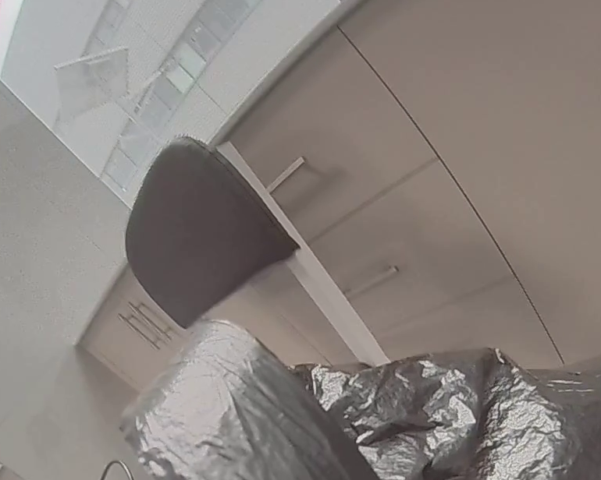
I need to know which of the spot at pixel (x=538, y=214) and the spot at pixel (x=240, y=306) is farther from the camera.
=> The spot at pixel (x=240, y=306).
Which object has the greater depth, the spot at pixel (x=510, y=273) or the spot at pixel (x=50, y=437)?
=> The spot at pixel (x=50, y=437).
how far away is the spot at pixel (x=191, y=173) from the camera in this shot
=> 47.8 centimeters.
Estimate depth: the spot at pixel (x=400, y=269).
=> 67.4 centimeters.
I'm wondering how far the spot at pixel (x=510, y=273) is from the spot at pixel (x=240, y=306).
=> 54.6 centimeters.
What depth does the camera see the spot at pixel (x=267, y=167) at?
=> 67.1 centimeters.
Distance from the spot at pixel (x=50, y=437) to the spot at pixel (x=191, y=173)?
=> 107.8 centimeters.
